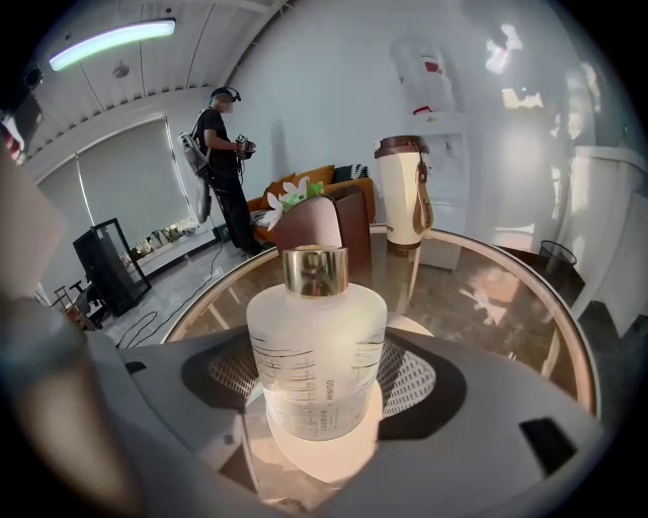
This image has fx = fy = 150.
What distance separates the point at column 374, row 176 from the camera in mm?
About 1083 millimetres from the camera.
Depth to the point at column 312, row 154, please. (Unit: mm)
1312 millimetres.
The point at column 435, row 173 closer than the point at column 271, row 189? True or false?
true
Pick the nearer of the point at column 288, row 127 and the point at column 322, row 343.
It looks like the point at column 322, row 343 is nearer.
